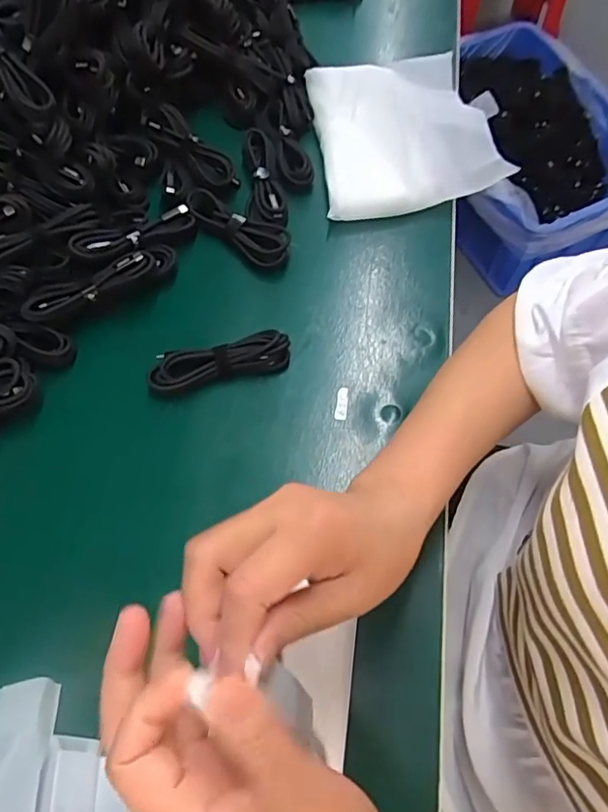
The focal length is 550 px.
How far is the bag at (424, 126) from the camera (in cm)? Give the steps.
Edge pixels: (328, 200), (518, 168)
True size ≈ 19.1 cm
Apparent size = √((518 - 328)² + (200 - 168)²) = 193 px
Distance = focal length · true size / apparent size = 550 · 19.1 / 193 = 54.4 cm
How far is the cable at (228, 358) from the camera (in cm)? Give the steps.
Edge pixels: (147, 379), (290, 347)
True size ≈ 12.0 cm
Apparent size = √((290 - 147)² + (379 - 347)²) = 147 px
Distance = focal length · true size / apparent size = 550 · 12.0 / 147 = 44.9 cm
